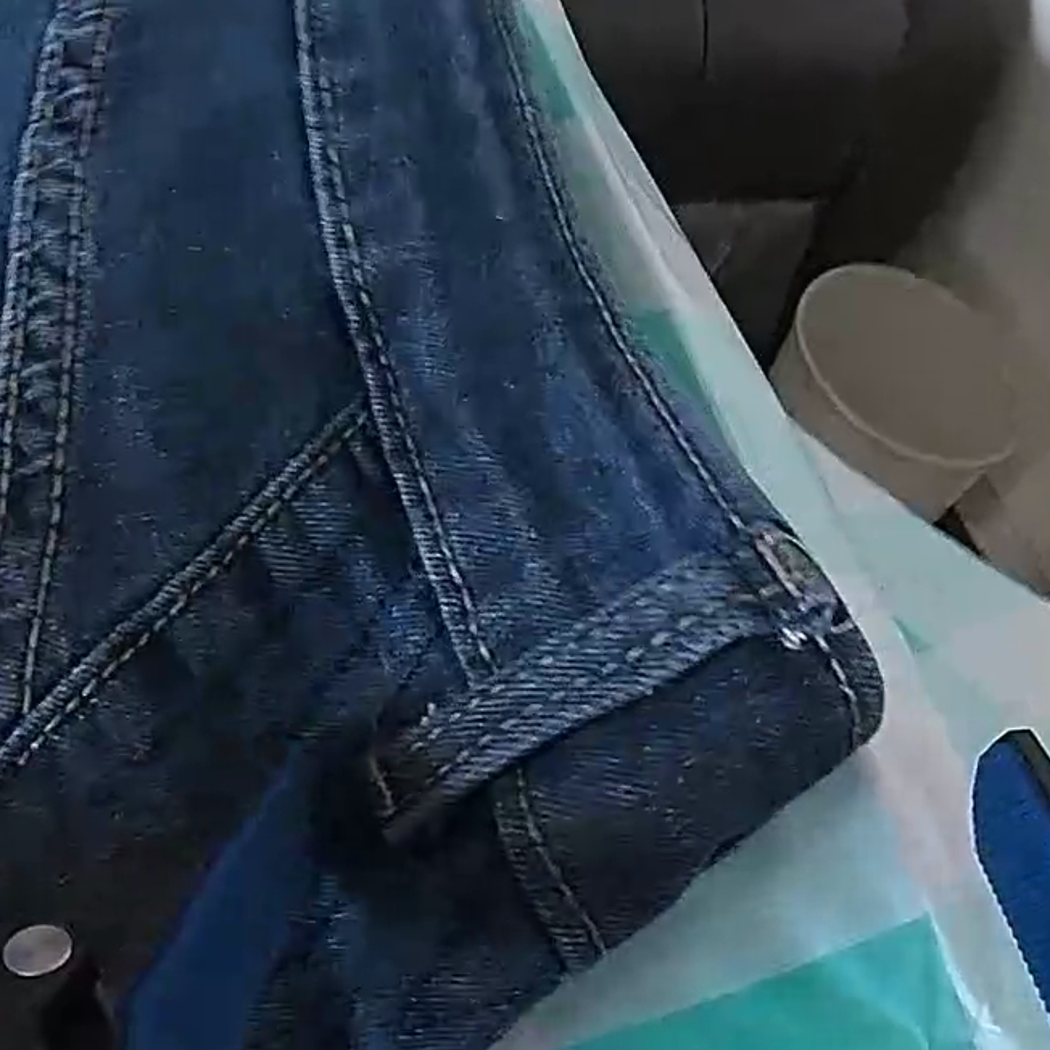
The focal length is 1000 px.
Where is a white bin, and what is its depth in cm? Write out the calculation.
Pixel: (899, 395)
Edges: (803, 295), (1012, 464)
Span in pixels = sqrt((1012 - 803)^2 + (464 - 295)^2) = 269 px
True span: about 24.2 cm
Depth = focal length * true span / span in pixels = 1000 * 24.2 / 269 = 90.0 cm
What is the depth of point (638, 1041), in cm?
11.5
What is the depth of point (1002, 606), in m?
0.271
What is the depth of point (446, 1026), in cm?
10.4
